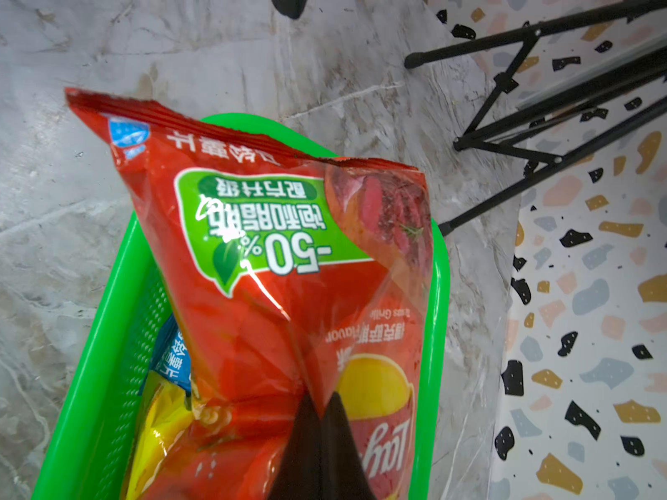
Of the point at (x=288, y=271) and the point at (x=453, y=476), the one farther from the camera is the point at (x=453, y=476).
The scene depth at the point at (x=9, y=58) is 193mm.
Of the point at (x=641, y=273) and the point at (x=66, y=53), the camera is farther from the point at (x=641, y=273).
The nearer to the camera, of the point at (x=508, y=335) and the point at (x=196, y=81), is the point at (x=196, y=81).
The distance from the point at (x=453, y=476) to the point at (x=508, y=335) is 255mm.
